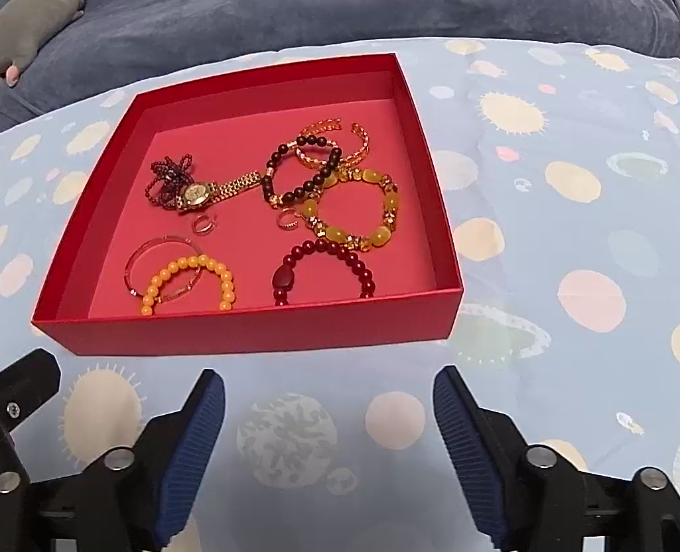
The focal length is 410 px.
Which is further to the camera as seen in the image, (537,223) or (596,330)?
(537,223)

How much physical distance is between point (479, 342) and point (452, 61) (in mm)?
326

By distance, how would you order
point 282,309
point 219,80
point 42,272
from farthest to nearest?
point 219,80 > point 42,272 > point 282,309

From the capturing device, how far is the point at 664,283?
0.218m

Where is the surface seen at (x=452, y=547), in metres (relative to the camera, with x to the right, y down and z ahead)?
(0.054, 0.127, 0.157)

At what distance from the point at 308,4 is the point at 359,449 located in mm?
853

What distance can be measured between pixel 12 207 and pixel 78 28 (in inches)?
34.85

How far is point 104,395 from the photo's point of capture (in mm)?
217

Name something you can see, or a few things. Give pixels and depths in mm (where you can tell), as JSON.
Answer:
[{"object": "orange bead bracelet", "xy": [188, 279]}, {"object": "dark red bead bracelet", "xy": [324, 268]}, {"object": "gold watch", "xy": [209, 190], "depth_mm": 290}, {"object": "red tray", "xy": [246, 331], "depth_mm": 201}]

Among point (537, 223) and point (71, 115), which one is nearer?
point (537, 223)

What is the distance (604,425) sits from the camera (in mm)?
177

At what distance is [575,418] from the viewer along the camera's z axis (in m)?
0.183

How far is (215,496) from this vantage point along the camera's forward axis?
0.594 ft

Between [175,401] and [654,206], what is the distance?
0.370 m

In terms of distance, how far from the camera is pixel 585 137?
306mm

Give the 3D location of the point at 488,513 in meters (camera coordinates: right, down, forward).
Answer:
(0.031, 0.049, 0.071)

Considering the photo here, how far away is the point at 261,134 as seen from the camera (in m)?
0.339

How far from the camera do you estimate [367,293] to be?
23.5 centimetres
